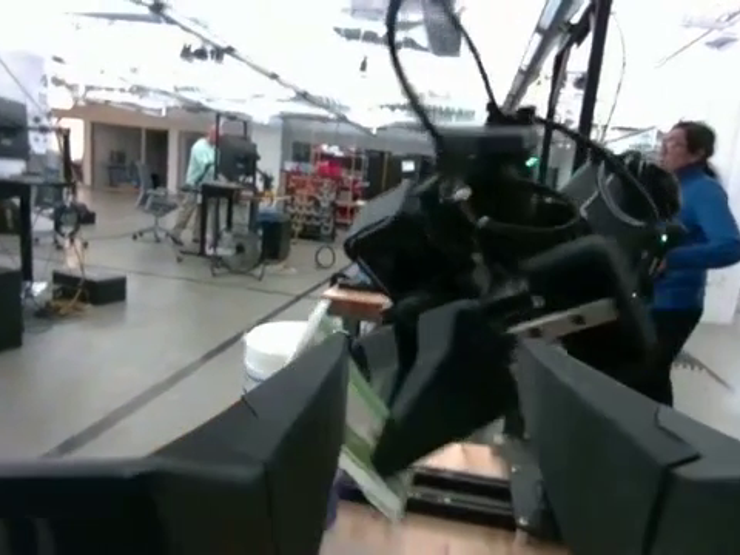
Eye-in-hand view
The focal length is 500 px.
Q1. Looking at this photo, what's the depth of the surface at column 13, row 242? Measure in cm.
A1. Its depth is about 394 cm.

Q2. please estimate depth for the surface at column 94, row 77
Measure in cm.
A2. 520 cm from the camera.

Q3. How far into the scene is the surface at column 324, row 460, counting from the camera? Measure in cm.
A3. It's about 8 cm away.

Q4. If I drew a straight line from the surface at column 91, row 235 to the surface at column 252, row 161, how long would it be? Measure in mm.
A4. The distance is about 2044 mm.

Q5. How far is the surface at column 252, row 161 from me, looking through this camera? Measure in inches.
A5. Approximately 214 in.

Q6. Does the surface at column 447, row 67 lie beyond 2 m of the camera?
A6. Yes

